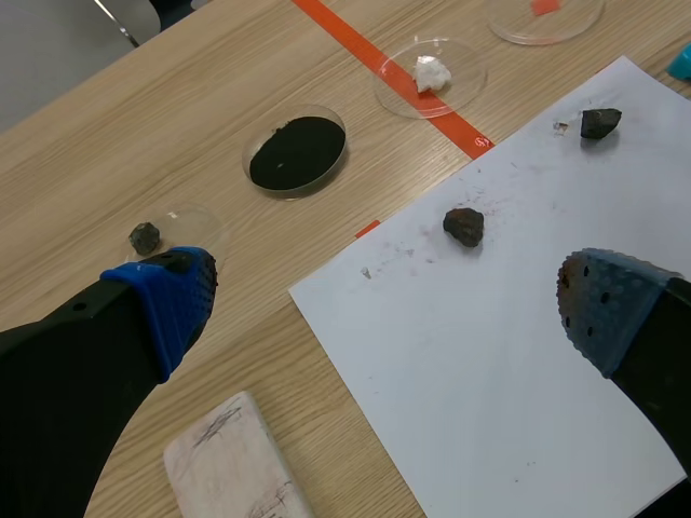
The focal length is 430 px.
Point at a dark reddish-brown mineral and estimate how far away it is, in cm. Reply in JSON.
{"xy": [464, 223], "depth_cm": 26.8}
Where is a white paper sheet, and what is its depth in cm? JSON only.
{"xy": [492, 416], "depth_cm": 23.2}
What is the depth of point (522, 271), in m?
0.264
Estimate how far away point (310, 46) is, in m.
0.411
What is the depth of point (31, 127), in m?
0.466
